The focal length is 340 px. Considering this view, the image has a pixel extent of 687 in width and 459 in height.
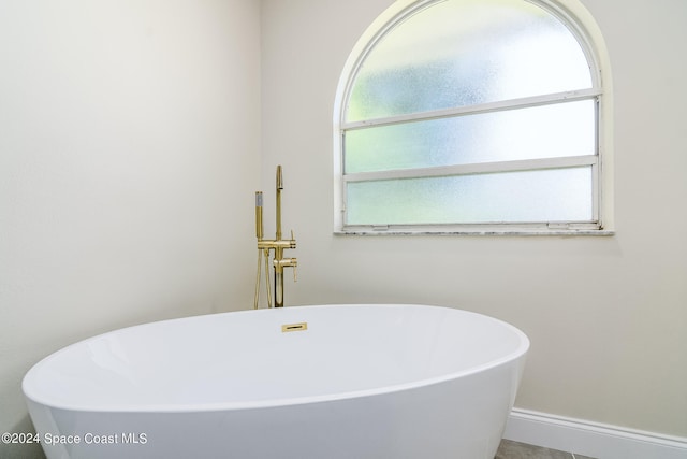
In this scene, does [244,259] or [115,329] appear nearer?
[115,329]

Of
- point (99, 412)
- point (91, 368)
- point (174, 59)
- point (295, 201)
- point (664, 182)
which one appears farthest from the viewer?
point (295, 201)

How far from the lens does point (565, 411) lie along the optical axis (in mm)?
1335

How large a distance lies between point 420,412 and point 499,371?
231mm

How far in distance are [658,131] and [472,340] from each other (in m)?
0.99

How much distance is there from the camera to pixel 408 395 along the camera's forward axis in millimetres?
641

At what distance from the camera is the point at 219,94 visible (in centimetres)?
171

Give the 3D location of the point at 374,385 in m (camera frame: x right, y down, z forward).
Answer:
(0.12, 0.60, 1.32)

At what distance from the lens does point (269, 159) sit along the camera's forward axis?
1950 mm

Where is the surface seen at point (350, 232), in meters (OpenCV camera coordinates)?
(0.04, 0.02, 1.72)

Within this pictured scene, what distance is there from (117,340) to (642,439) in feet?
5.93

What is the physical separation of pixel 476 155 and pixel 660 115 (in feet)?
2.10

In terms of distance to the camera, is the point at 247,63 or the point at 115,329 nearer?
the point at 115,329

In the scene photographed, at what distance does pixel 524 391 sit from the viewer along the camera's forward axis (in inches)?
55.2

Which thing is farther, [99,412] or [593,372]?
[593,372]

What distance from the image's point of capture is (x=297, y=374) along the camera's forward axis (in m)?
1.32

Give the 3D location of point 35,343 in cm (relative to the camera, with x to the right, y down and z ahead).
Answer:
(-92, 34, 102)

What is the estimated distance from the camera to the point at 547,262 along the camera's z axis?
136 cm

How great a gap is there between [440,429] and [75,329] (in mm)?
1156

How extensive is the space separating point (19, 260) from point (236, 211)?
3.01 ft

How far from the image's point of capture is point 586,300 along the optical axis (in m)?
1.30

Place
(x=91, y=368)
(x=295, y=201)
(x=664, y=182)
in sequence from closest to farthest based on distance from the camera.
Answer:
(x=91, y=368), (x=664, y=182), (x=295, y=201)

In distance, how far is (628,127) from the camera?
125cm
